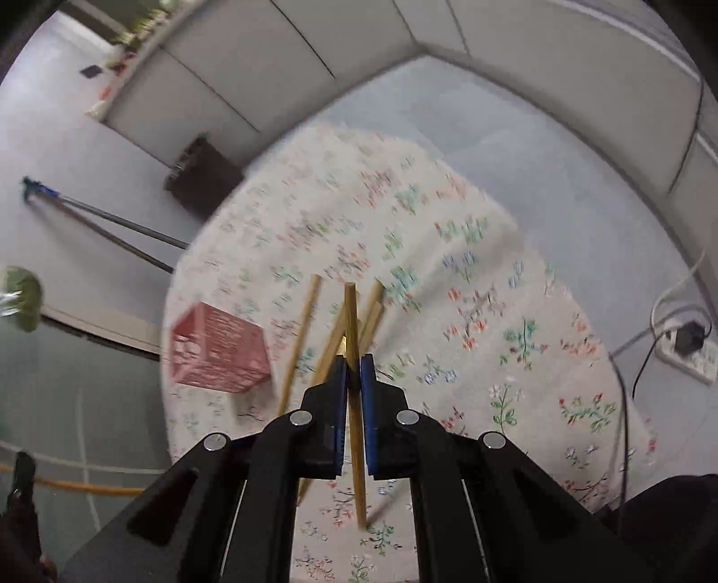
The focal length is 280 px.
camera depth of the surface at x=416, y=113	29.1 inches
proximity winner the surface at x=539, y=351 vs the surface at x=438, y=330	The surface at x=539, y=351
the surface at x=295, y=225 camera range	14.3 inches
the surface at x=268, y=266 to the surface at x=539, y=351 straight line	13.4 inches
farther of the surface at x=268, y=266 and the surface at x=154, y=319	The surface at x=154, y=319
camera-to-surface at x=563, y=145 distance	18.4 inches
